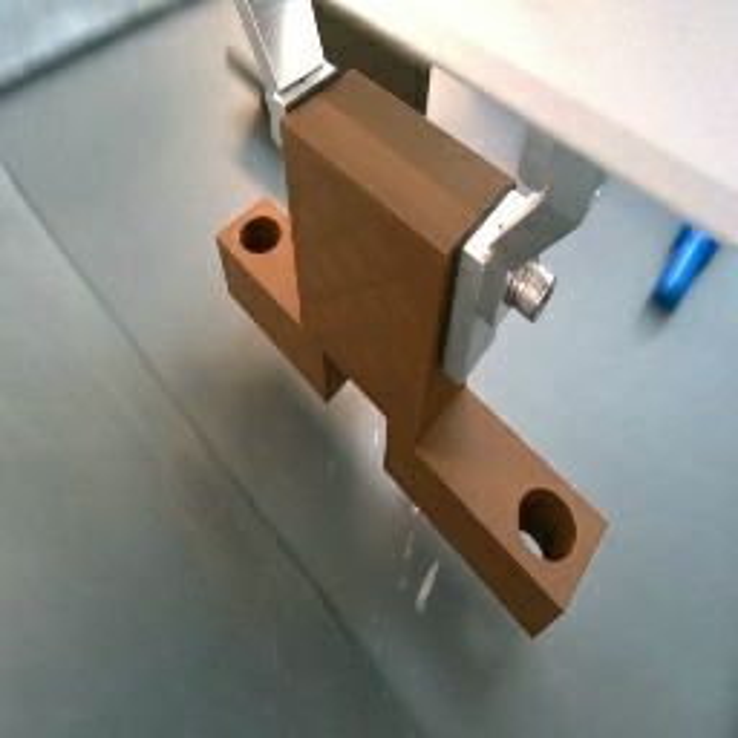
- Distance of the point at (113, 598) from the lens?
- 5.4 inches
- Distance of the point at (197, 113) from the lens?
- 13.9 inches
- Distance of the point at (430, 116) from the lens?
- 14.1 inches
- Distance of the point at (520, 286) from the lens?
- 4.3 inches
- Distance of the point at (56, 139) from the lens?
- 13.2 inches
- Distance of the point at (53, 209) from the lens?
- 11.9 inches
